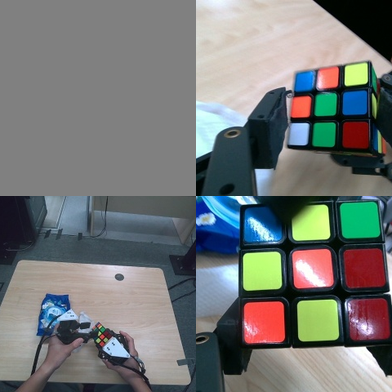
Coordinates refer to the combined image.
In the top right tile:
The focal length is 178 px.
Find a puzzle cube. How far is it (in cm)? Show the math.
Position in the image: (333, 108)
Endpoints: (336, 66), (336, 153)
Apparent size = 153 − 66 = 87 px
True size ≈ 5.7 cm
Depth = focal length × true size / apparent size = 178 × 5.7 / 87 = 11.7 cm
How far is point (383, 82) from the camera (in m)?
0.16
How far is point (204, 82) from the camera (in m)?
0.21
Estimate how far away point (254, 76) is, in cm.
24.1
